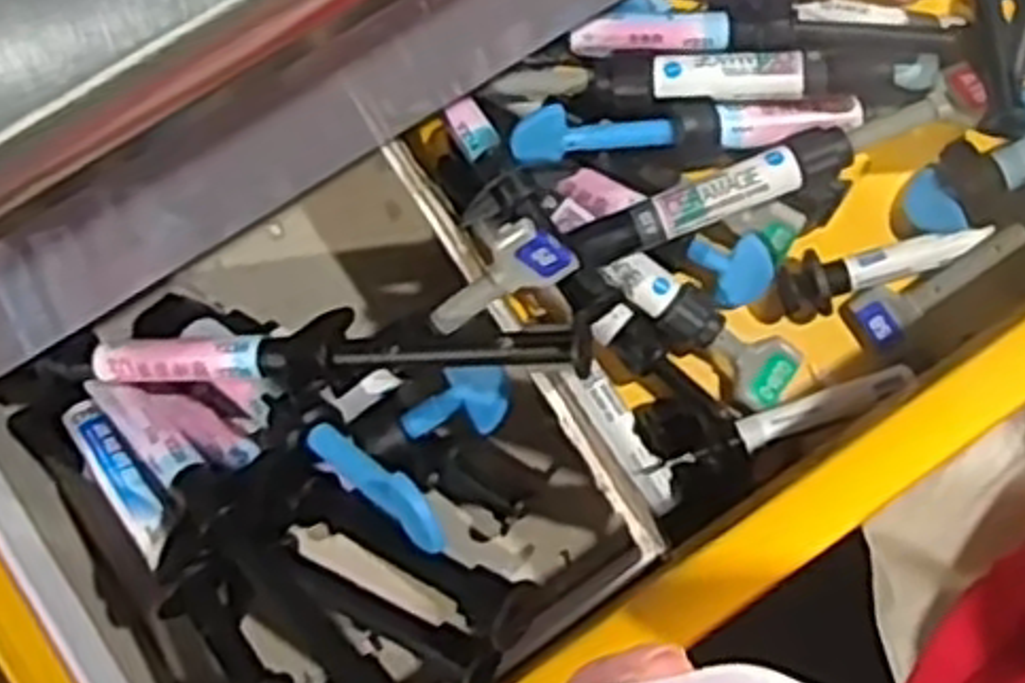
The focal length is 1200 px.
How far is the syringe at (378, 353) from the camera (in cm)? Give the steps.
Endpoints: (90, 371), (588, 331)
Real size: about 11.7 cm
Size in pixels = sqrt((588 - 90)^2 + (371 - 331)^2) = 500 px
Distance from the camera = focal length * real size / size in pixels = 1200 * 11.7 / 500 = 28.1 cm
